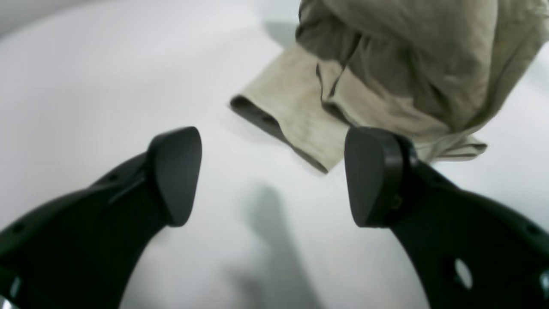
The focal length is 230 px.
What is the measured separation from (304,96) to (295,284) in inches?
7.60

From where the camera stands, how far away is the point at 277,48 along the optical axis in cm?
31.6

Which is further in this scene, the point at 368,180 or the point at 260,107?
the point at 260,107

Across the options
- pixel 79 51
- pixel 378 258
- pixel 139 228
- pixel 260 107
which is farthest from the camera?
pixel 79 51

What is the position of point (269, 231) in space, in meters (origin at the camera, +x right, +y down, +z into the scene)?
(-0.007, 0.060, 0.188)

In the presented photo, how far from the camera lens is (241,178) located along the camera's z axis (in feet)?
0.710

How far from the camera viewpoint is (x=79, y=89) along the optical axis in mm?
275

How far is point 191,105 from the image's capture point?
0.256 metres

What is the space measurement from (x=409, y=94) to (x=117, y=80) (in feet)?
1.137

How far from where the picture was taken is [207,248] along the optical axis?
0.176 m

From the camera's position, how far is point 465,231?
0.058 m

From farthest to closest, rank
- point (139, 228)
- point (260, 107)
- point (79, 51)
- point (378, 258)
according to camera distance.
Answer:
point (79, 51)
point (260, 107)
point (378, 258)
point (139, 228)

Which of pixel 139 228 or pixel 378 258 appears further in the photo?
pixel 378 258

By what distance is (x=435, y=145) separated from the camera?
22.7 cm

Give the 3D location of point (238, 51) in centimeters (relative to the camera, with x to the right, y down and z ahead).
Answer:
(-5.5, -14.3, 31.6)

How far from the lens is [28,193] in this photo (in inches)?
7.60

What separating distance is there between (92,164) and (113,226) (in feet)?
0.630

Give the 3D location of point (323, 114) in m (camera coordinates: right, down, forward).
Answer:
(0.049, -0.047, 0.260)

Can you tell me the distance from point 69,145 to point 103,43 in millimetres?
201

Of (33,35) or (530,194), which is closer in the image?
(530,194)

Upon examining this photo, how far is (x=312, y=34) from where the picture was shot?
31.5 centimetres

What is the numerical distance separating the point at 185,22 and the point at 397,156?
40.8 cm

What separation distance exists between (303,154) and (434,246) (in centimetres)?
16.8
